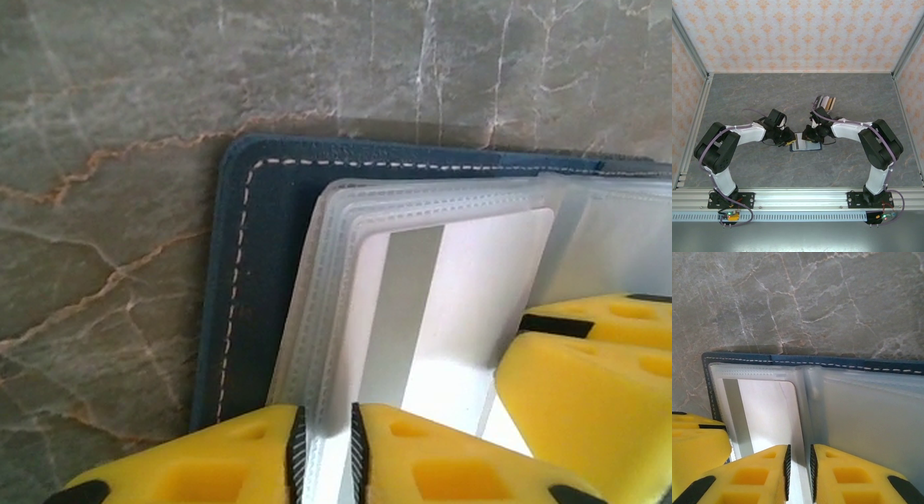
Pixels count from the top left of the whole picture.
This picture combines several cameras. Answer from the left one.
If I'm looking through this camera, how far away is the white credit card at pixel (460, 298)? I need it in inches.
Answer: 4.2 inches
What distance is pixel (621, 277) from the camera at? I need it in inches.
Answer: 5.8 inches
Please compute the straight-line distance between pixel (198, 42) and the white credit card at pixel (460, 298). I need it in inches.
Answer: 2.8 inches
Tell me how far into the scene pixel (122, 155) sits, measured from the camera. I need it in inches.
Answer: 2.5 inches
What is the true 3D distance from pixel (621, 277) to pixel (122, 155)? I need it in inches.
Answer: 5.4 inches
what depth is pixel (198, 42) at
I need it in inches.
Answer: 2.5 inches
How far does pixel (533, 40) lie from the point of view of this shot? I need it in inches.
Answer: 4.1 inches
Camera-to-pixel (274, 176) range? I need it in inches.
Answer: 2.9 inches
